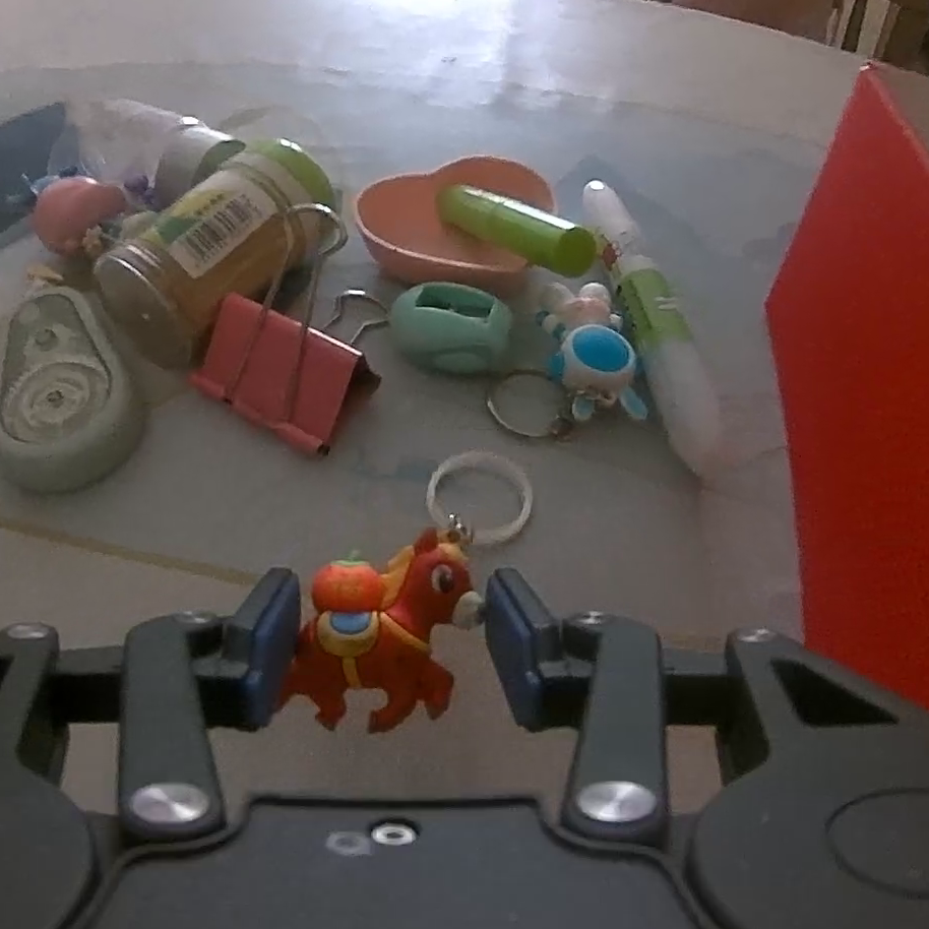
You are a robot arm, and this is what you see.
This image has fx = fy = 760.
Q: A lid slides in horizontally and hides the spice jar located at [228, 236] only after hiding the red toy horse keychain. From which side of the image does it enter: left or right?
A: right
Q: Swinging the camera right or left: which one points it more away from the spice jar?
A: right
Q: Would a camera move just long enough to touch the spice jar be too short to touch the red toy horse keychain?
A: no
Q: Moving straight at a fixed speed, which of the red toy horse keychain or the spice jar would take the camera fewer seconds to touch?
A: the red toy horse keychain
